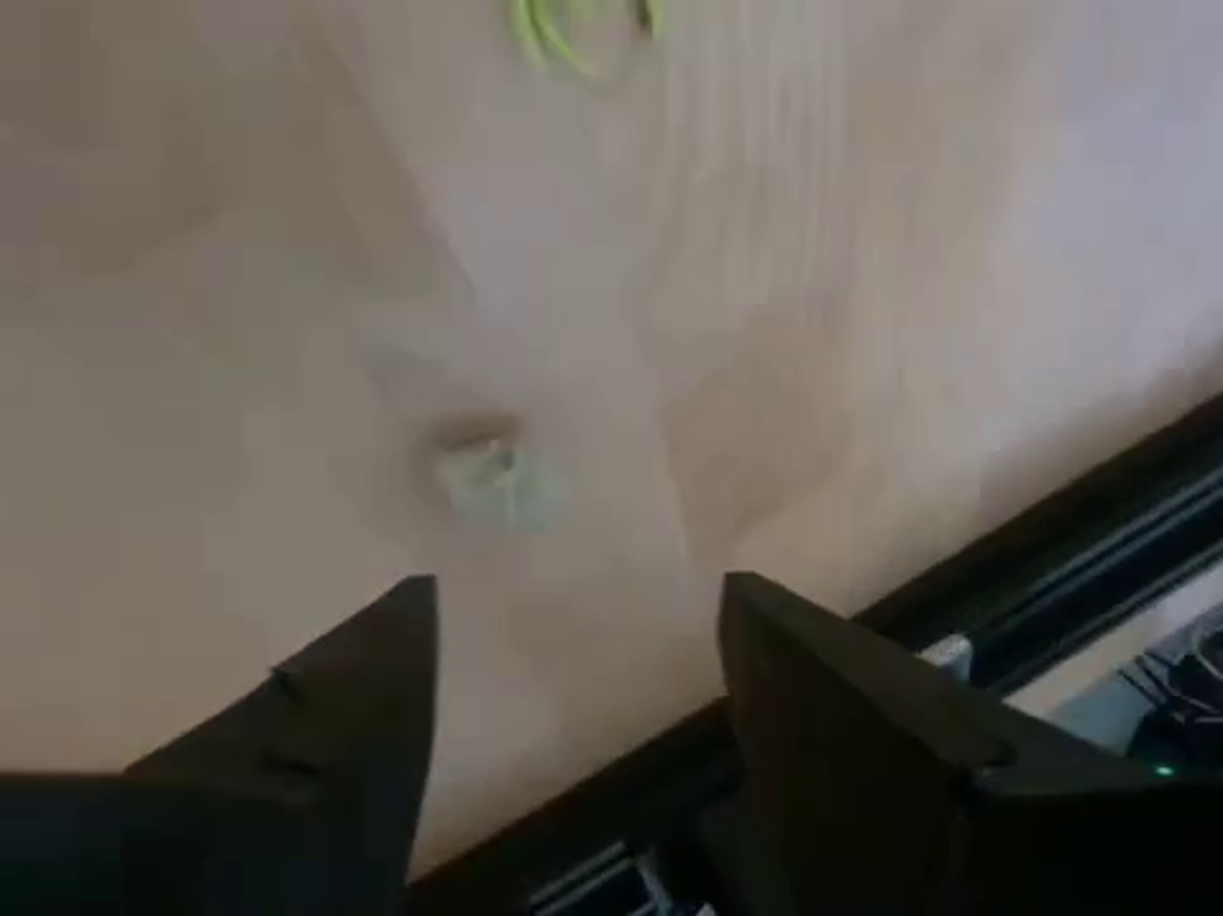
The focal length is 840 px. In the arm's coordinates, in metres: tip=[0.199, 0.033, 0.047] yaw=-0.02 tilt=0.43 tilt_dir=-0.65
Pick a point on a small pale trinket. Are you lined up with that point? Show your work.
Small pale trinket: pixel (487, 479)
Going straight down, the gripper lands at: (455, 406)
Offset right in the image ≈ 0.005 m
Offset up in the image ≈ -0.018 m
Image right, in the arm's axes = (cos(yaw), sin(yaw)) = (cos(-0.02), sin(-0.02)) = (1.000, -0.020)
Image up, in the arm's axes = (-sin(yaw), cos(yaw)) = (0.020, 1.000)
Move = offset right × image right + offset up × image up = 0.005 × (1.000, -0.020) + (-0.018) × (0.020, 1.000) = (0.005, -0.018) m
New position = tip + move = (0.199, 0.033) + (0.005, -0.018) = (0.204, 0.015) m
Length of the move = √(0.005² + (-0.018)²) = 0.019 m
Lined up (within 0.02 m)? 0.019 < 0.02, so yes
